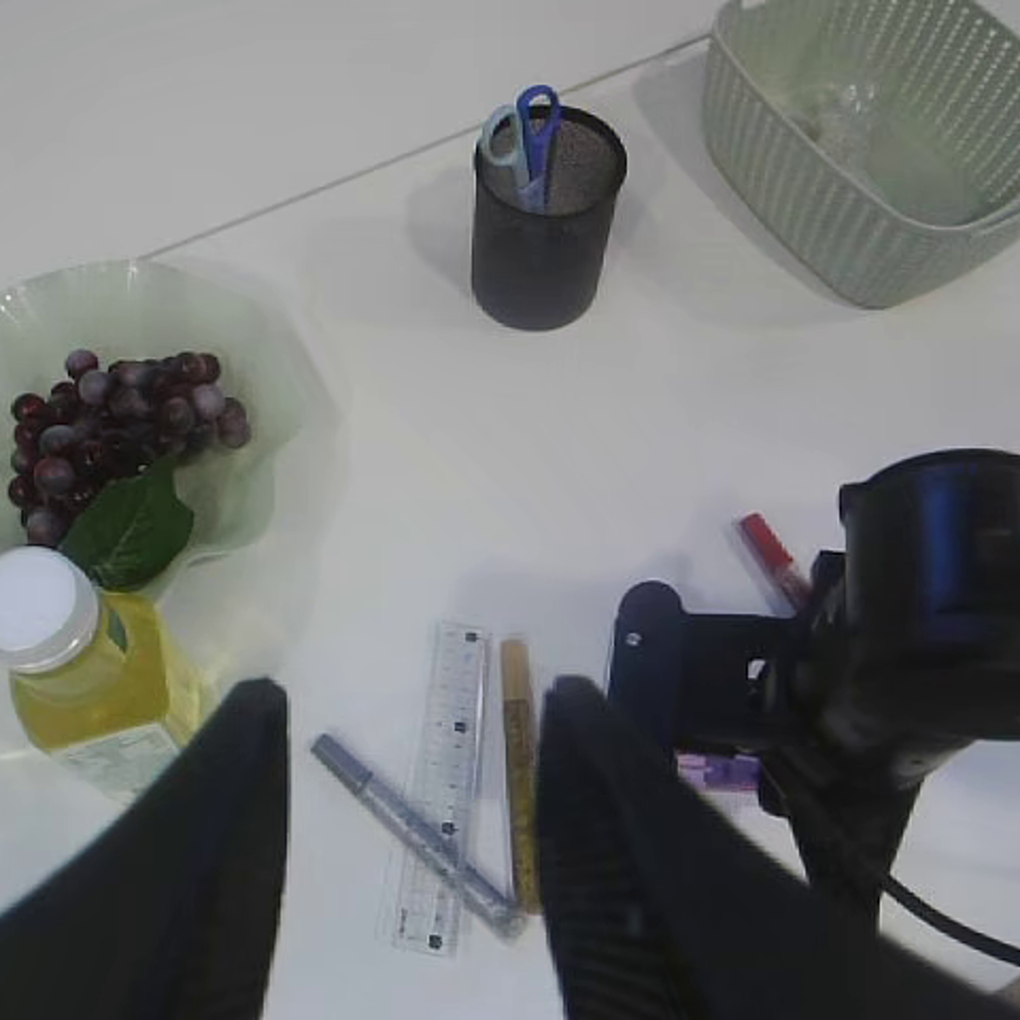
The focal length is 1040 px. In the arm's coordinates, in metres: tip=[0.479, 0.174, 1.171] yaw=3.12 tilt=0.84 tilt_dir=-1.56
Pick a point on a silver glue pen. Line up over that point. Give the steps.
Silver glue pen: pixel (413, 836)
Going straight down, the gripper lands at: (431, 951)
Gap right in the image ≈ -0.008 m
Gap up in the image ≈ 0.049 m
Image right, in the arm's axes = (cos(yaw), sin(yaw)) = (cos(3.12), sin(3.12)) = (-1.000, 0.022)
Image up, in the arm's axes = (-sin(yaw), cos(yaw)) = (-0.022, -1.000)
Move = gap right * image right + gap up * image up = -0.008 * (-1.000, 0.022) + 0.049 * (-0.022, -1.000) = (0.007, -0.049) m
Target = tip + move = (0.479, 0.174) + (0.007, -0.049) = (0.486, 0.125) m
Length of the move = sqrt(0.007^2 + (-0.049)^2) = 0.049 m
Lined up to begin with (within 0.02 m)? 0.049 >= 0.02, so no
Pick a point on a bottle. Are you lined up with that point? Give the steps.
Bottle: pixel (86, 670)
Going straight down, the gripper lands at: (431, 951)
Gap right in the image ≈ -0.124 m
Gap up in the image ≈ 0.082 m
Image right, in the arm's axes = (cos(yaw), sin(yaw)) = (cos(3.12), sin(3.12)) = (-1.000, 0.022)
Image up, in the arm's axes = (-sin(yaw), cos(yaw)) = (-0.022, -1.000)
Move = gap right * image right + gap up * image up = -0.124 * (-1.000, 0.022) + 0.082 * (-0.022, -1.000) = (0.122, -0.085) m
Target = tip + move = (0.479, 0.174) + (0.122, -0.085) = (0.601, 0.089) m
Length of the move = sqrt(0.122^2 + (-0.085)^2) = 0.149 m
Lined up (within 0.02 m)? 0.149 >= 0.02, so no
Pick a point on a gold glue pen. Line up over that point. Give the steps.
Gold glue pen: pixel (519, 774)
Going straight down, the gripper lands at: (431, 951)
Gap right in the image ≈ 0.044 m
Gap up in the image ≈ 0.079 m
Image right, in the arm's axes = (cos(yaw), sin(yaw)) = (cos(3.12), sin(3.12)) = (-1.000, 0.022)
Image up, in the arm's axes = (-sin(yaw), cos(yaw)) = (-0.022, -1.000)
Move = gap right * image right + gap up * image up = 0.044 * (-1.000, 0.022) + 0.079 * (-0.022, -1.000) = (-0.046, -0.078) m
Target = tip + move = (0.479, 0.174) + (-0.046, -0.078) = (0.433, 0.096) m
Length of the move = sqrt((-0.046)^2 + (-0.078)^2) = 0.091 m
Lined up to begin with (within 0.02 m)? 0.091 >= 0.02, so no
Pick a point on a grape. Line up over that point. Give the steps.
Grape: pixel (126, 415)
Going straight down, the gripper lands at: (431, 951)
Gap right in the image ≈ -0.155 m
Gap up in the image ≈ 0.245 m
Image right, in the arm's axes = (cos(yaw), sin(yaw)) = (cos(3.12), sin(3.12)) = (-1.000, 0.022)
Image up, in the arm's axes = (-sin(yaw), cos(yaw)) = (-0.022, -1.000)
Move = gap right * image right + gap up * image up = -0.155 * (-1.000, 0.022) + 0.245 * (-0.022, -1.000) = (0.150, -0.248) m
Target = tip + move = (0.479, 0.174) + (0.150, -0.248) = (0.629, -0.074) m
Length of the move = sqrt(0.150^2 + (-0.248)^2) = 0.290 m
Lined up to begin with (within 0.02 m)? 0.290 >= 0.02, so no
